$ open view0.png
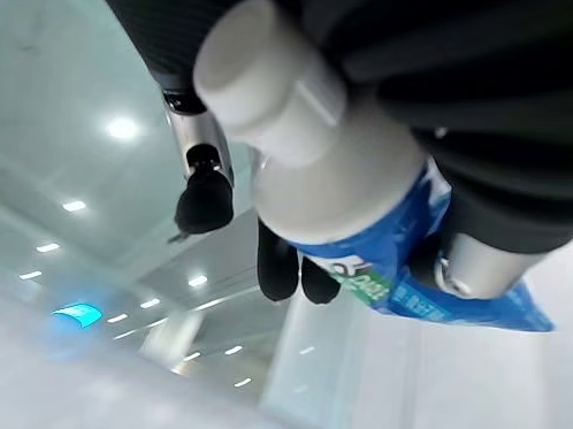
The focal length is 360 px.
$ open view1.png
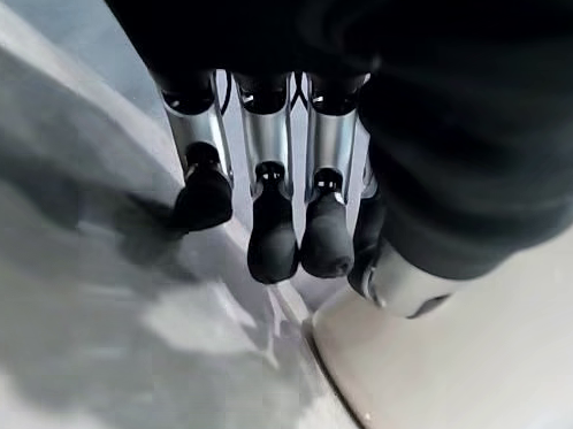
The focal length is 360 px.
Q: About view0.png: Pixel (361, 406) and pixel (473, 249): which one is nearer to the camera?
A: The nearer one is pixel (473, 249).
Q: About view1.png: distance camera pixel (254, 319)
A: I'd estimate 0.116 m.
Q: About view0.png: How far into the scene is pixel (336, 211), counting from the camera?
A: 0.080 m from the camera.
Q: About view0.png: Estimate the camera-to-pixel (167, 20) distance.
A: I'd estimate 0.069 m.
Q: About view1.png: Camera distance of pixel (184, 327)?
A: 0.075 m or so.
